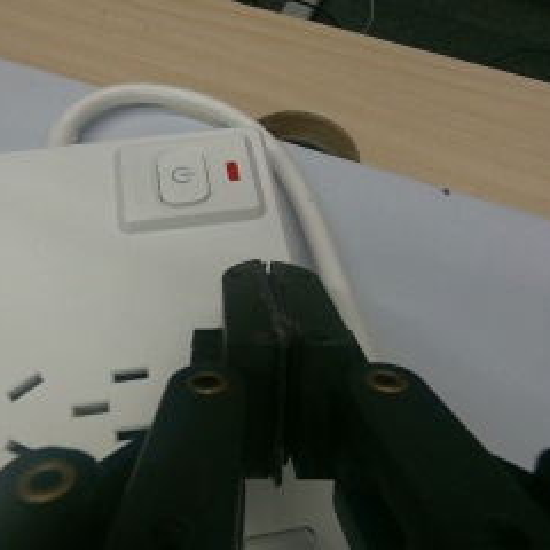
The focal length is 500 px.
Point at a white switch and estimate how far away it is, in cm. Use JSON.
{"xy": [184, 175], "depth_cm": 13.4}
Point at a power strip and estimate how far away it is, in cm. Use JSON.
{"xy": [108, 225], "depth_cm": 13.0}
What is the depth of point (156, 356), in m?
0.114
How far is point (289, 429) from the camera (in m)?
0.079
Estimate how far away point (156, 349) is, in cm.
11.4
